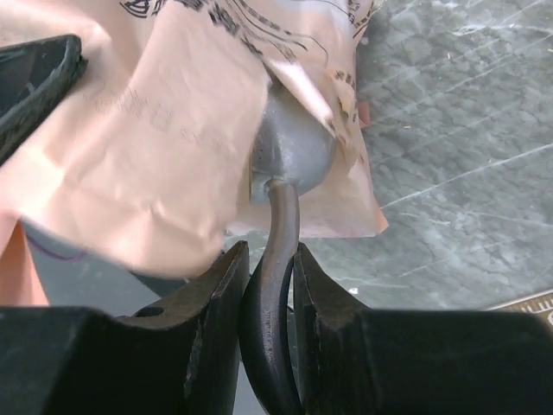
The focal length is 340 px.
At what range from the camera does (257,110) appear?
120 mm

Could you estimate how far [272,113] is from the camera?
0.133 m

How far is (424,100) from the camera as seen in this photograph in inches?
10.97

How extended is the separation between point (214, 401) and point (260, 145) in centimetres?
9.1

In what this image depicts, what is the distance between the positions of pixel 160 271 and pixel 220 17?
0.283 ft

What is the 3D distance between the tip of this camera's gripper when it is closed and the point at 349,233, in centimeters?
5.9

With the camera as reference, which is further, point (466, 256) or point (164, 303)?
point (466, 256)

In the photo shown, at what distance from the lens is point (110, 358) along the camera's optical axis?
0.040m

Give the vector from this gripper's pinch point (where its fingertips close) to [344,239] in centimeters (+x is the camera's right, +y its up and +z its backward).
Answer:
(6.8, -1.5, -19.7)

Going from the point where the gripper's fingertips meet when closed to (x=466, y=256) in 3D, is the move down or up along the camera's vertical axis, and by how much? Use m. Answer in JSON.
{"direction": "down", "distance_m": 0.030}

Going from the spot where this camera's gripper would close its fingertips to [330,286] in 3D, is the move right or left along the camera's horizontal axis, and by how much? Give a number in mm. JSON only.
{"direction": "right", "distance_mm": 18}

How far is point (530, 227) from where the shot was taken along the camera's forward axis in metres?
0.298

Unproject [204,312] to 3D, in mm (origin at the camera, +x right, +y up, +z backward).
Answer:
(-17, -23, -72)

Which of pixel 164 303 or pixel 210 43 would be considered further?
pixel 210 43

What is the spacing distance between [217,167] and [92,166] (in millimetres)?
36

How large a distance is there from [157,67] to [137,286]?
1.299 feet

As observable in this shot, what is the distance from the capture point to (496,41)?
0.825 ft

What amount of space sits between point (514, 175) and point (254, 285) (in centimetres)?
27.1

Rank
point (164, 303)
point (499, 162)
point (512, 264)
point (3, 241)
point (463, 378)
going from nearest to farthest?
point (463, 378), point (164, 303), point (3, 241), point (499, 162), point (512, 264)

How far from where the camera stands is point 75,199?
94mm

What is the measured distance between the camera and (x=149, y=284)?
43.0 centimetres

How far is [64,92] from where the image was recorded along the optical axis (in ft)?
0.313

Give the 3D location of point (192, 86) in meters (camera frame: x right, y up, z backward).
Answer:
(-0.029, 0.038, -0.109)

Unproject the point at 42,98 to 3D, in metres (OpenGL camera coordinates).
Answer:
(-0.066, 0.029, -0.092)

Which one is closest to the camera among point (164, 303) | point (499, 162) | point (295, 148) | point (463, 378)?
point (463, 378)

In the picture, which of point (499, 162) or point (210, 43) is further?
point (499, 162)

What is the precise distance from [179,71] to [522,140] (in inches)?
11.10
